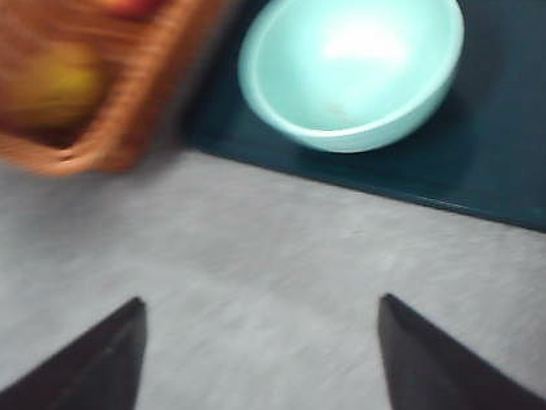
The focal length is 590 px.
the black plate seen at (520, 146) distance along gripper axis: 8 inches
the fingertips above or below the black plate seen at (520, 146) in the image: below
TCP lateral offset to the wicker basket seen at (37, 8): left 7 inches
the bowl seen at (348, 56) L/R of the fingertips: right
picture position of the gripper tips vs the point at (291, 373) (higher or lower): higher
